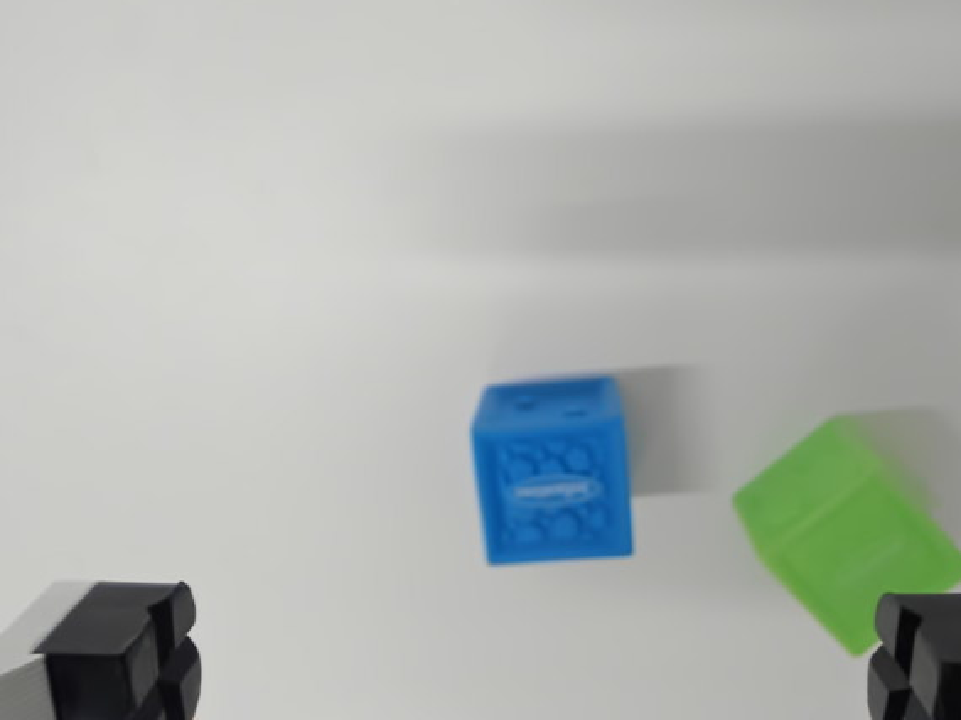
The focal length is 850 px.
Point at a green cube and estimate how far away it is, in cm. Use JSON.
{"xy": [833, 521], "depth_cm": 30.2}
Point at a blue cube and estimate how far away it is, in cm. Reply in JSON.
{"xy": [548, 440], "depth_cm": 29.6}
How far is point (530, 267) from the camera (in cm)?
33.2
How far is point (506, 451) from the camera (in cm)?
29.7
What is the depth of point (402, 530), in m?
0.36
